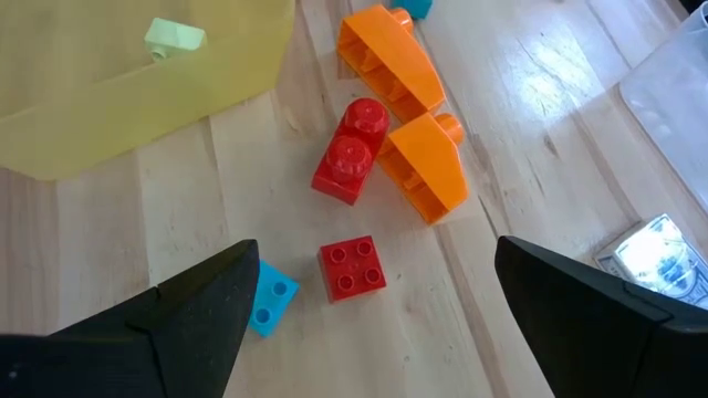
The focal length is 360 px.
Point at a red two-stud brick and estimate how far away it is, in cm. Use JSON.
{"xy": [349, 152], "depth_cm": 21.5}
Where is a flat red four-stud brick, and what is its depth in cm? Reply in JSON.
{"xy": [353, 266], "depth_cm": 20.7}
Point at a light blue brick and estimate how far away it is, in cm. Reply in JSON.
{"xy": [269, 299], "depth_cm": 19.1}
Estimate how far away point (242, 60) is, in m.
0.21
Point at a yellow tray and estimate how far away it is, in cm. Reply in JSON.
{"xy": [132, 105], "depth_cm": 19.2}
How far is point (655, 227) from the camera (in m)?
0.26
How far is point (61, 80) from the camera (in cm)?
23.6
